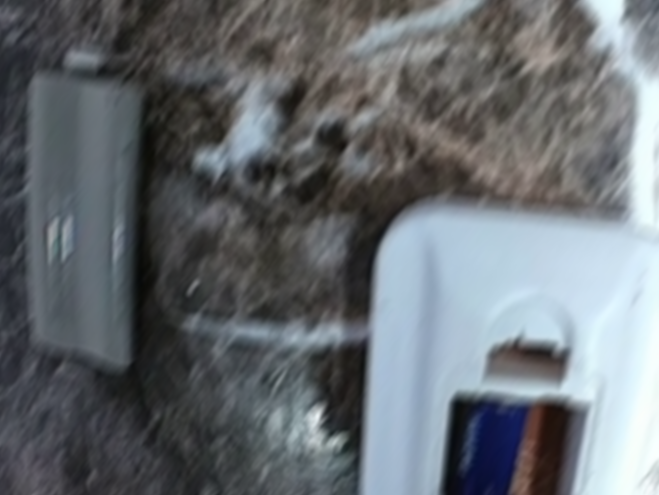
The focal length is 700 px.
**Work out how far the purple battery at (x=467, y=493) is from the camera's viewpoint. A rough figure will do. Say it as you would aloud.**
four inches

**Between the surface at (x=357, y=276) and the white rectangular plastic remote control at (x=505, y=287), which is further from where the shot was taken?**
the surface at (x=357, y=276)

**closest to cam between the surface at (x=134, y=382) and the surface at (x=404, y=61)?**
the surface at (x=404, y=61)

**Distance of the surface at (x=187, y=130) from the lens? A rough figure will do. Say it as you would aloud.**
five inches

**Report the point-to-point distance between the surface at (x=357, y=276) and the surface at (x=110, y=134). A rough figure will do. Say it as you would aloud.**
two inches

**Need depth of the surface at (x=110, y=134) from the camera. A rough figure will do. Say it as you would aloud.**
five inches

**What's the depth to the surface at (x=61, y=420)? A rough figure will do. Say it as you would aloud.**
six inches

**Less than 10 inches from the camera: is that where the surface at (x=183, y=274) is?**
yep

